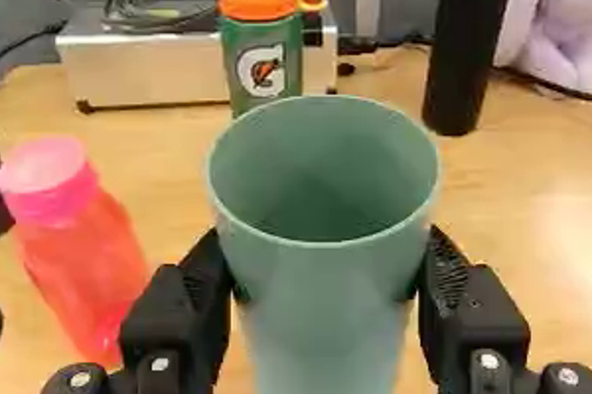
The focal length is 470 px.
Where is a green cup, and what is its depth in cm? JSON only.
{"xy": [320, 180], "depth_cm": 19.8}
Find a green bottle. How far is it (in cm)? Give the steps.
Location: (259, 4)
Opposite edges: (221, 43), (300, 34)
Size in the image = √((300 - 221)² + (43 - 34)²) = 80 px
Actual size ≈ 7.0 cm
Depth = focal length × actual size / size in the image = 470 × 7.0 / 80 = 41.1 cm
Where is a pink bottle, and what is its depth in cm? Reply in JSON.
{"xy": [75, 235], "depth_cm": 26.7}
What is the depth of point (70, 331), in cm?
31.6
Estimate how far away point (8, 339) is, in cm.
36.1
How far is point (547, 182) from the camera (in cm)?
52.0
